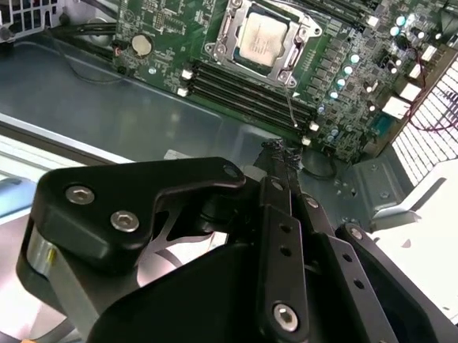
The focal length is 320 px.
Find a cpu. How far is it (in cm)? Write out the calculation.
Pixel: (259, 38)
Opposite edges: (244, 32), (281, 47)
Size in pixels = √((281 - 244)² + (47 - 32)²) = 40 px
Physical size ≈ 3.9 cm
Depth = focal length · physical size / size in pixels = 320 · 3.9 / 40 = 31.2 cm
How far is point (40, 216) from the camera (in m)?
0.070
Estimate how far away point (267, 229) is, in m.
0.087
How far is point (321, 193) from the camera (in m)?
0.318
